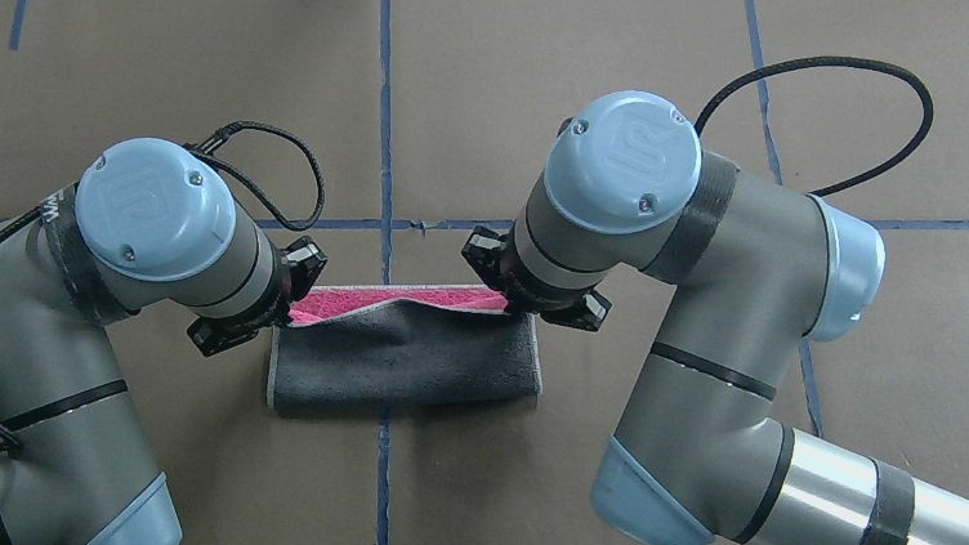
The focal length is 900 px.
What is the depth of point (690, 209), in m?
0.495
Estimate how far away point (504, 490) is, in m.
0.803
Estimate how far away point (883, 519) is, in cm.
48.5
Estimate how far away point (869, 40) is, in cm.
98.0
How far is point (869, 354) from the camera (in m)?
0.854
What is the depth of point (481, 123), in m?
0.939
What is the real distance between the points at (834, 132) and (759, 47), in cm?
12.5
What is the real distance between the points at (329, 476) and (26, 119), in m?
0.494
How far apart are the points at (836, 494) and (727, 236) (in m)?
0.153
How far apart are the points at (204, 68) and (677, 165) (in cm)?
63.3
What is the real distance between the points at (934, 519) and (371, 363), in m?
0.474
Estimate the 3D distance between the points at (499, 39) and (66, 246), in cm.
62.2
